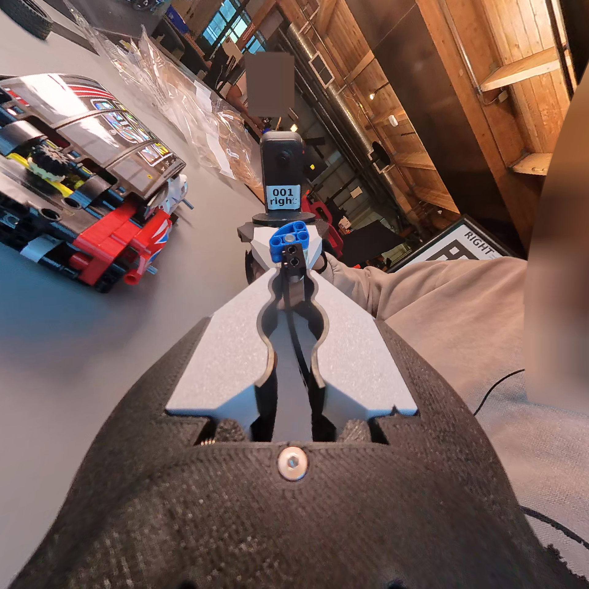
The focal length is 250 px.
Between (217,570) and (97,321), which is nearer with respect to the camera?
(217,570)

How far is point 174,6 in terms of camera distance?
12.137 feet

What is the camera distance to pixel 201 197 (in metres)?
0.386

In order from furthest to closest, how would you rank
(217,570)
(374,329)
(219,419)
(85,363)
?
(85,363)
(374,329)
(219,419)
(217,570)

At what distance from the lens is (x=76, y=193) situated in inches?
4.92

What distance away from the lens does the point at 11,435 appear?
0.307 ft

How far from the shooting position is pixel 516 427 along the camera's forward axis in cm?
21.4

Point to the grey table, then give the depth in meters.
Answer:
(79,335), 0.133 meters

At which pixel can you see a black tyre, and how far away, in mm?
[28,16], 275 mm

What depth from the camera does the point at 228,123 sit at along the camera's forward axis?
0.586 m

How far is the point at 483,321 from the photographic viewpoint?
0.308 meters

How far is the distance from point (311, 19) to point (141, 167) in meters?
6.937

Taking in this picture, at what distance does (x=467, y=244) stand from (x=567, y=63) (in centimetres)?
277.0

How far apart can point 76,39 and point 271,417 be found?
0.611 metres

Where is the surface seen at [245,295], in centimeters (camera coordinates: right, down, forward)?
(-2.1, 0.0, 10.8)

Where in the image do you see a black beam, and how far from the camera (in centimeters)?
(293, 256), 13.4 centimeters

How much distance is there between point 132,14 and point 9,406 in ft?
2.333

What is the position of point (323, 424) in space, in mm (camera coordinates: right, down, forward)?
(27, 121, 231)

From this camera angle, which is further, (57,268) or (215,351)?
(57,268)

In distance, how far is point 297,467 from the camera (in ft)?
0.171
